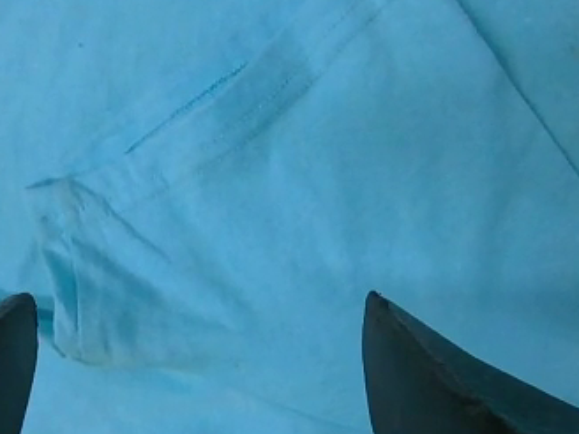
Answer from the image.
<question>Tell me the distance between the camera and the point at [415, 60].
1: 13.0 centimeters
2: 36.6 centimeters
3: 21.8 centimeters</question>
<answer>3</answer>
<question>Say the depth of the point at [57, 230].
1: 26.6 centimeters
2: 45.5 centimeters</question>
<answer>1</answer>
<question>Please tell me the depth of the point at [205, 7] as seen from the camera.
1: 47.9 centimeters
2: 23.5 centimeters</question>
<answer>2</answer>
<question>The point at [539, 182] closer than 31 centimeters to the lens?
1: Yes
2: No</question>
<answer>1</answer>
<question>Can you tell how far the point at [16, 194] is from the camera?
1: 26.9 centimeters
2: 59.1 centimeters
3: 129.9 centimeters</question>
<answer>1</answer>
<question>Please tell me the depth of the point at [147, 156] as seen from the camera.
1: 95.0 centimeters
2: 12.8 centimeters
3: 48.7 centimeters
4: 24.9 centimeters</question>
<answer>4</answer>
